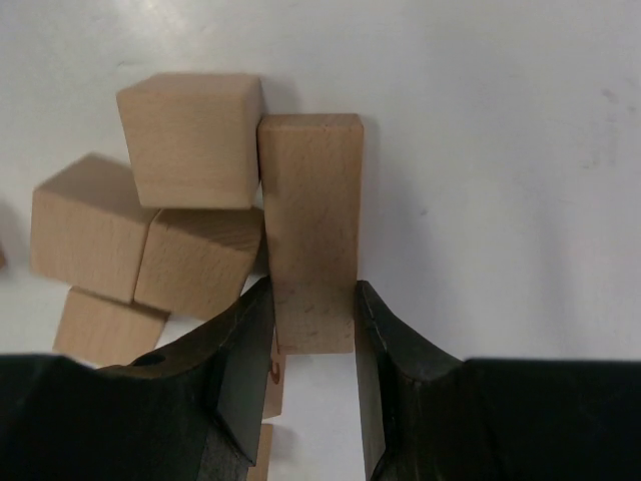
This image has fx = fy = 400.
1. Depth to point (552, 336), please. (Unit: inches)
~6.7 inches.
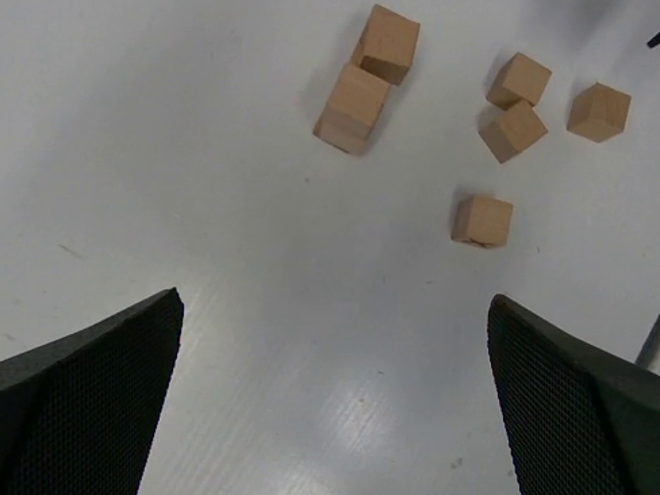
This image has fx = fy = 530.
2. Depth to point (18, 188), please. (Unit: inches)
~13.7 inches.
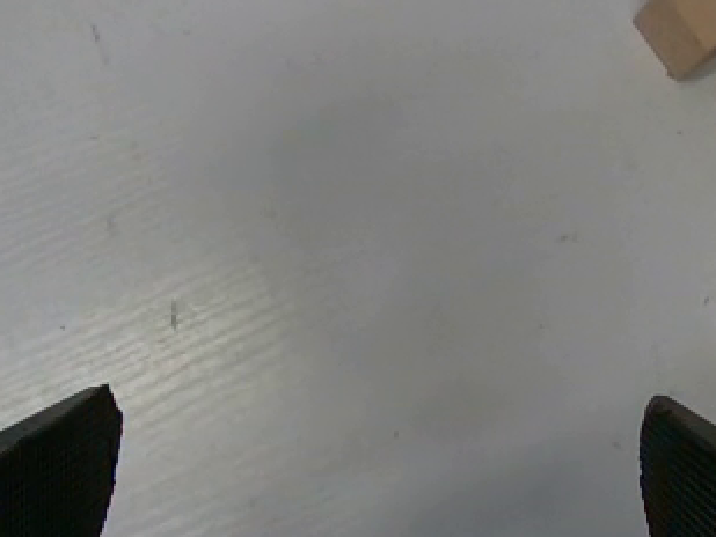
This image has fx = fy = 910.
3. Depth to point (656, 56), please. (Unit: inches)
~13.5 inches.
